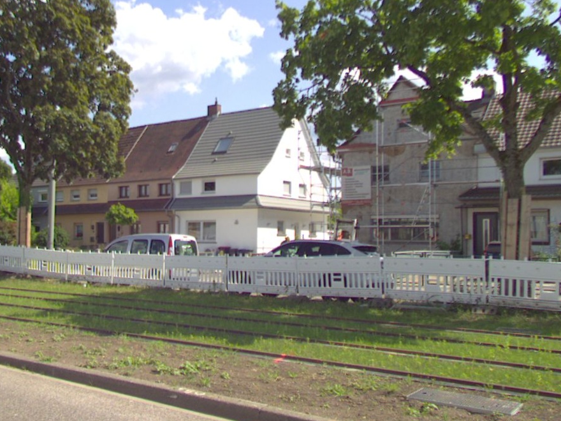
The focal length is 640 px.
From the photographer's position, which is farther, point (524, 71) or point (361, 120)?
point (524, 71)

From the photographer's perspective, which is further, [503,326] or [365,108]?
[365,108]

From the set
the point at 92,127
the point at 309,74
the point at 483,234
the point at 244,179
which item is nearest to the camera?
the point at 309,74

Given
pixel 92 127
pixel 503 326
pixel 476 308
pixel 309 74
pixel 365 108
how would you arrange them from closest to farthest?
pixel 503 326 < pixel 476 308 < pixel 365 108 < pixel 309 74 < pixel 92 127

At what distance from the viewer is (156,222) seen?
4244cm

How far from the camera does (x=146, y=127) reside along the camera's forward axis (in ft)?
161

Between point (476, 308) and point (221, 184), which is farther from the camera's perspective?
point (221, 184)

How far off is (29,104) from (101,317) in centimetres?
1364

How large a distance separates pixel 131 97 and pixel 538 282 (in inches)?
662

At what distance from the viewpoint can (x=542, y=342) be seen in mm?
10441

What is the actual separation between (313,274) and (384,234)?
23.7 m

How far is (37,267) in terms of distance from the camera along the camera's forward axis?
21014 millimetres

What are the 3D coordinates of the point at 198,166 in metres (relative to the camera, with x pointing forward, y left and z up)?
(42.10, 5.46, 2.86)

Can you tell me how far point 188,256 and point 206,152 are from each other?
25623 mm

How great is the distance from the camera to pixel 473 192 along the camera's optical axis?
3224cm

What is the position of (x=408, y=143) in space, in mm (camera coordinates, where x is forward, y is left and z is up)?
(33764, -6225, 3244)

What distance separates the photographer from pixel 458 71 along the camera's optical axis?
16.1 m

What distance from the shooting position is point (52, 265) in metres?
21.4

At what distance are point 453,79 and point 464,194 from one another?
55.4ft

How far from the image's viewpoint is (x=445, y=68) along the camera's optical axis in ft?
60.5

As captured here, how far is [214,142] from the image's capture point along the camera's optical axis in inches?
1710

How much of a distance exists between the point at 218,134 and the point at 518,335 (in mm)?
34666

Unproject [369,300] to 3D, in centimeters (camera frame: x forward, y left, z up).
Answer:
(1511, -194, -200)
